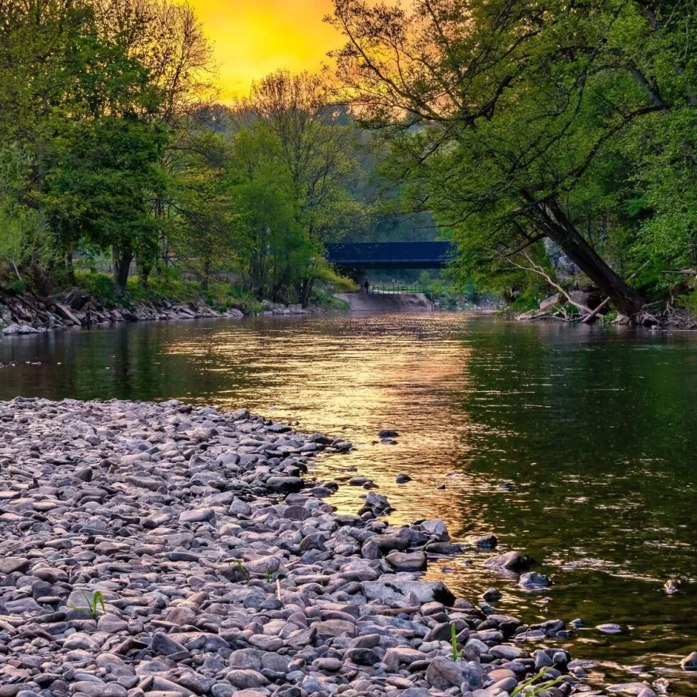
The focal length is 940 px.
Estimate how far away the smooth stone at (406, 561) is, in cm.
653.9
